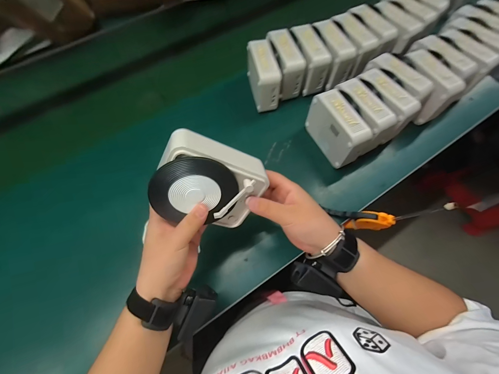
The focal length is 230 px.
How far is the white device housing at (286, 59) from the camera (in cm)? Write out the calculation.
Endpoints: (281, 29), (296, 97)
Real size ≈ 16.2 cm
Apparent size = √((296 − 281)² + (97 − 29)²) = 70 px
Depth = focal length × real size / apparent size = 230 × 16.2 / 70 = 53.2 cm
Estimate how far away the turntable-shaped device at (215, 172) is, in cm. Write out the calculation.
Endpoints: (163, 151), (263, 193)
Real size ≈ 13.5 cm
Apparent size = √((263 − 163)² + (193 − 151)²) = 108 px
Depth = focal length × real size / apparent size = 230 × 13.5 / 108 = 28.8 cm
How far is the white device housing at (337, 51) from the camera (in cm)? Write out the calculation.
Endpoints: (320, 21), (333, 88)
Real size ≈ 15.7 cm
Apparent size = √((333 − 320)² + (88 − 21)²) = 68 px
Depth = focal length × real size / apparent size = 230 × 15.7 / 68 = 53.1 cm
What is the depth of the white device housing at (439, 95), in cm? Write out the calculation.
Endpoints: (420, 49), (420, 124)
Real size ≈ 16.1 cm
Apparent size = 124 − 49 = 75 px
Depth = focal length × real size / apparent size = 230 × 16.1 / 75 = 49.4 cm
